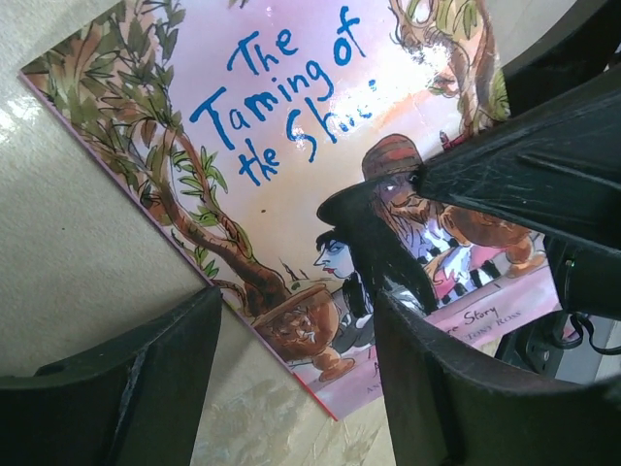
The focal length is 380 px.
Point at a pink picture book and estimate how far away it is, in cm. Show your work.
Location: (264, 126)
Opposite edges: (170, 241), (501, 72)
Size in pixels = sqrt((501 - 170)^2 + (241 - 72)^2) = 372 px
Physical size: about 13.0 cm
Depth = focal length * physical size / size in pixels = 380 * 13.0 / 372 = 13.3 cm
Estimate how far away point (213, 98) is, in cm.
12.1
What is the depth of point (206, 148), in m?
0.13
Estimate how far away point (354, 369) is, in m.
0.18
